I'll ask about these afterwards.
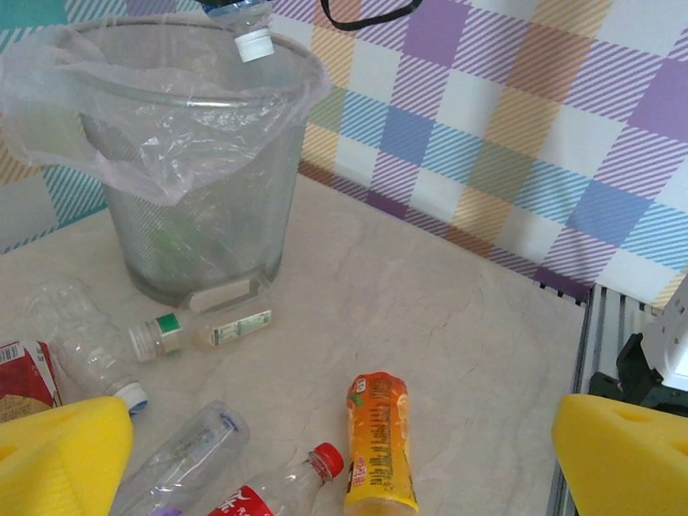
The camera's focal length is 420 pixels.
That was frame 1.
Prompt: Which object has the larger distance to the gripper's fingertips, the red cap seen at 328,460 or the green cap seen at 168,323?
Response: The green cap

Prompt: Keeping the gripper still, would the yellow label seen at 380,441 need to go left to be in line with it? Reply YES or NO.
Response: YES

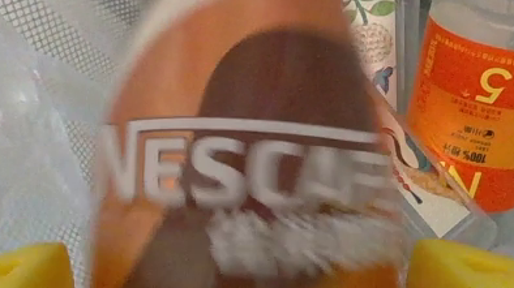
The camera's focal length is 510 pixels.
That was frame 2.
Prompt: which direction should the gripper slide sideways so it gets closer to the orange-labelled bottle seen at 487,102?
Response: Right

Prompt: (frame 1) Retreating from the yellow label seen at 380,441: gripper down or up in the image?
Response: Up

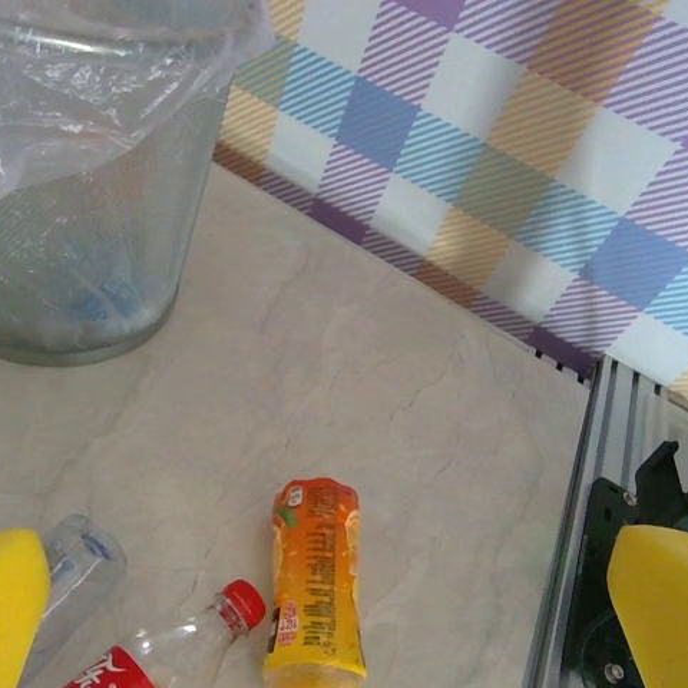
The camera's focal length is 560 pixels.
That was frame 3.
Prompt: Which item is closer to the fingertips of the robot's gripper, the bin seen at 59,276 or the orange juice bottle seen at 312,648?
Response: The orange juice bottle

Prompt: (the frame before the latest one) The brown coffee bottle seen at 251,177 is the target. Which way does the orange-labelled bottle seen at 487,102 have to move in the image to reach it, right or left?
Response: Left

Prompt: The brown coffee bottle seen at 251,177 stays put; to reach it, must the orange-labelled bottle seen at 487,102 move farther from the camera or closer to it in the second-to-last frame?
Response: Closer

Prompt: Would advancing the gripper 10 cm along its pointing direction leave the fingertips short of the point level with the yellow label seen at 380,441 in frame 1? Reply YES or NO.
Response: YES

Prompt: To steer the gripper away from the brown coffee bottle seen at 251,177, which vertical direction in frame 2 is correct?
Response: Down

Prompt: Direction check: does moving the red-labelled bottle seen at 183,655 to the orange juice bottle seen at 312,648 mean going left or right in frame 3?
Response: Right

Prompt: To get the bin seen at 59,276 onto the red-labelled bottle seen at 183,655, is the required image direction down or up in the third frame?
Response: Down

